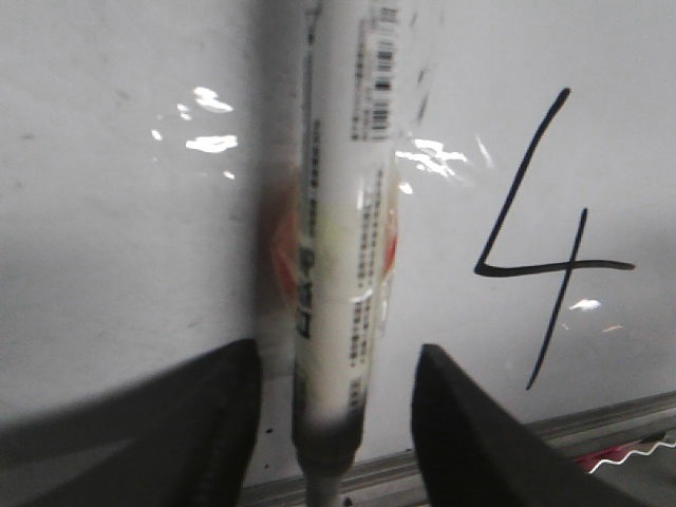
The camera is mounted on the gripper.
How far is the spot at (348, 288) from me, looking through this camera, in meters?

0.093 meters

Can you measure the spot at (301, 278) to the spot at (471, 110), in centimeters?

6.1 centimeters

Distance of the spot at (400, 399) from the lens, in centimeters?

15.1 centimeters

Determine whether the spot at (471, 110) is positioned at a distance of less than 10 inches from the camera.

yes

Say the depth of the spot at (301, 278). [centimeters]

9.6 centimeters

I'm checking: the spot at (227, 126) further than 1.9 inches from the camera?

yes

